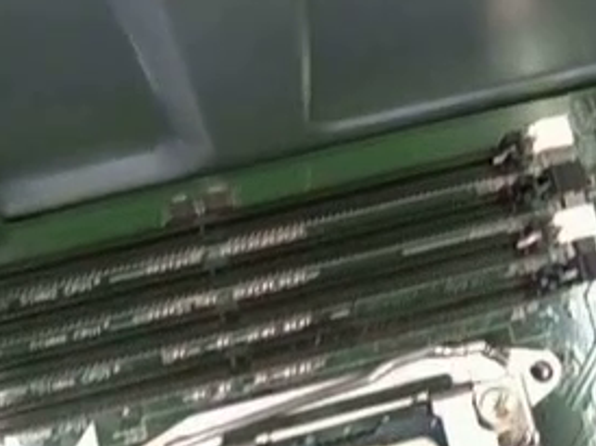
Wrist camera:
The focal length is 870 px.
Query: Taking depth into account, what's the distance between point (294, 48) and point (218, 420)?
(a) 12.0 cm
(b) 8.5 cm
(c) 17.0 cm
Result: b
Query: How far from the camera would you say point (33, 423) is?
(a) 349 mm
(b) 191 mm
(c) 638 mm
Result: b
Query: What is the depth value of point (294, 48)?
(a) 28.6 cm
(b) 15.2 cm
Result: b
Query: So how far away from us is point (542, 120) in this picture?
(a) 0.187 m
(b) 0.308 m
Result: a
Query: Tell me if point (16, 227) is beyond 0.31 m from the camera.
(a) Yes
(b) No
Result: b
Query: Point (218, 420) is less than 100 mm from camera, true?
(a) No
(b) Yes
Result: a
